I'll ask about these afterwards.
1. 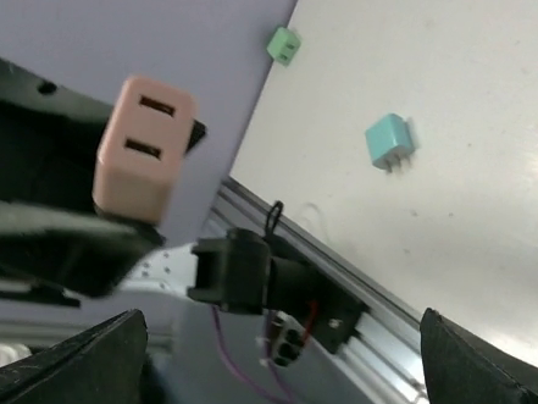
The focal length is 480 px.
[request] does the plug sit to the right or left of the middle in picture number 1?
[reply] left
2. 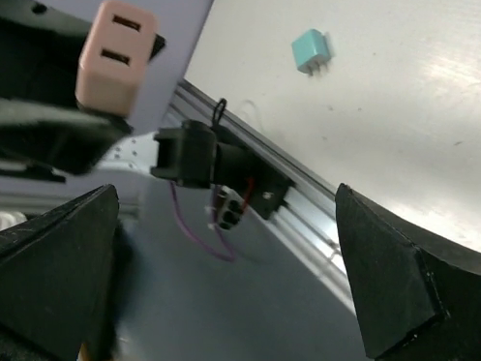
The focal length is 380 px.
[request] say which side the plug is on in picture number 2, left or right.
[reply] left
